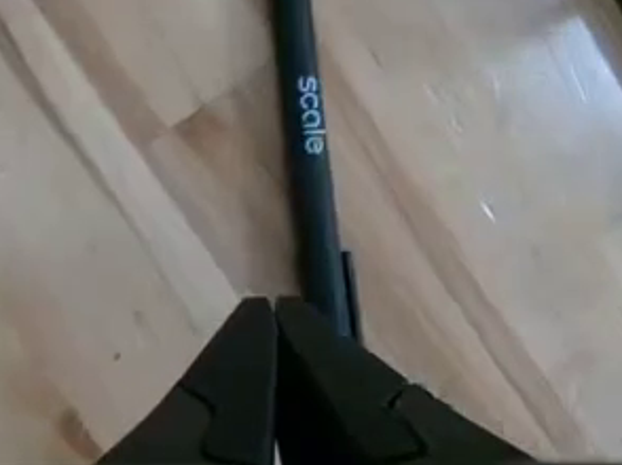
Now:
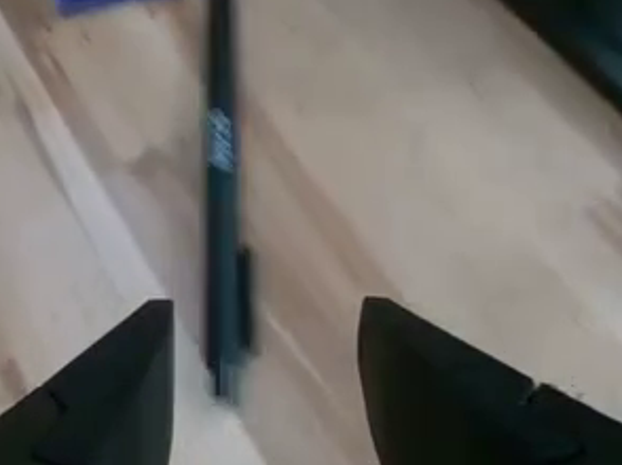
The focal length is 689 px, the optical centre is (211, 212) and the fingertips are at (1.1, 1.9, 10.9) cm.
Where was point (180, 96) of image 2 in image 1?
[226, 22]
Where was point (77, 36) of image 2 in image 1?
out of view
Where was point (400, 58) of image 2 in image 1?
out of view
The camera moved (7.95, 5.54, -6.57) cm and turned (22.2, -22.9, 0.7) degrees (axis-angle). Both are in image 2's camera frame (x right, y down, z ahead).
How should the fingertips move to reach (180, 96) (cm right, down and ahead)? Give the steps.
Same point in image 1: (226, 22)
Lens distortion: small
With the camera's turn undone = (226, 22) rotated by (-22.2, 22.9, -0.7) degrees = (517, 291)
Disparity in x = 517 − 180 = 337 px
Pixels from centre = 517 − 211 = 306 px
Depth = (focal length × move right − pixels from centre × move ahead) / disparity = (689 × 7.95 − 306 × (-6.57)) / 337 = (5477.55 − (-2010.42)) / 337 = 7487.97 / 337 = 22.2 cm
Right of the camera = (x − centre x) × depth / focal length = (180 − 211) × 22.2 / 689 = -1.0 cm
Down from the camera = (y − centre y) × depth / focal length = (96 − 212) × 22.2 / 689 = -3.7 cm
Offset = (right, down, depth) − fingertips = (-1.0, -3.7, 22.2) − (1.1, 1.9, 10.9) = (-2.1, -5.6, 11.3) cm
Between the fingers? no
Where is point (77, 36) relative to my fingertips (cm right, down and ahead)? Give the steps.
Same point in image 1: out of view, so can't triangulate
Depth by eye ≈ 24.1 cm
Right of the camera = (x − centre x) × depth / focal length = (77 − 211) × 24.1 / 689 = -4.7 cm
Down from the camera = (y − centre y) × depth / focal length = (36 − 212) × 24.1 / 689 = -6.2 cm
Offset = (right, down, depth) − fingertips = (-4.7, -6.2, 24.1) − (1.1, 1.9, 10.9) = (-5.8, -8.1, 13.2) cm
Between the fingers? no
